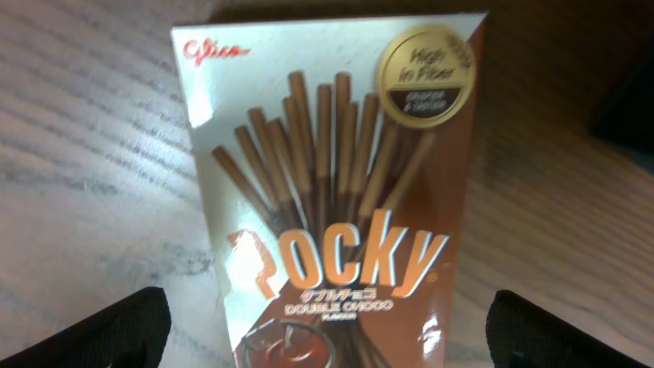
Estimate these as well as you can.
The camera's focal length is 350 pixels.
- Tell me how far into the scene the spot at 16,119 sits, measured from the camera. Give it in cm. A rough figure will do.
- Somewhere near 11 centimeters.
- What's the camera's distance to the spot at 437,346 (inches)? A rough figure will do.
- Looks like 5 inches.
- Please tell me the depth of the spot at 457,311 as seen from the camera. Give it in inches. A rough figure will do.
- It's about 6 inches away.
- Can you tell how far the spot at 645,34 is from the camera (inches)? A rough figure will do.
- Estimated at 4 inches.
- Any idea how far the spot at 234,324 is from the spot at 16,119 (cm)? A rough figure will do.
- It comes to 10 centimeters.
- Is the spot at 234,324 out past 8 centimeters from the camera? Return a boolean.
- True
